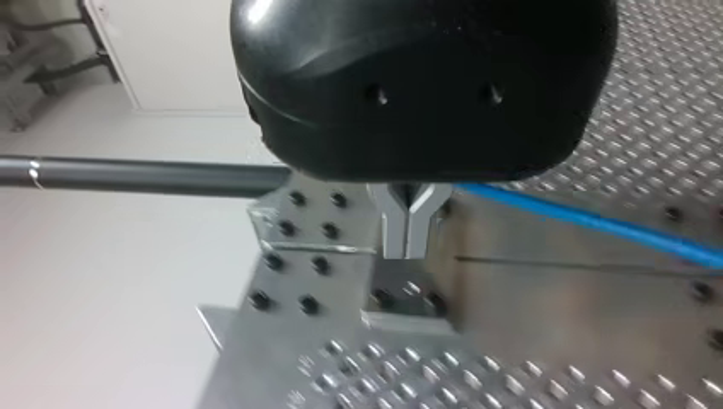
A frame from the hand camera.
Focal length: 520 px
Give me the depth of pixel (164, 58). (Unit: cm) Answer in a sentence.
Pixel (164, 58) is at a depth of 162.8 cm.
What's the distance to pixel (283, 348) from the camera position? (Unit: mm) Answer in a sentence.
Pixel (283, 348) is at a depth of 279 mm.
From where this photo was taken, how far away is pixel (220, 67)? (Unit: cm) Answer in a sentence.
From the lens, pixel (220, 67) is about 161.1 cm away.
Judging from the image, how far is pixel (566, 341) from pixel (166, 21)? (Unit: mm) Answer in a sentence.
Pixel (566, 341) and pixel (166, 21) sit about 1586 mm from each other.
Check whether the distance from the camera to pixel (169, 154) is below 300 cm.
Yes.
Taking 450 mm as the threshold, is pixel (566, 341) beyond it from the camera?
No.
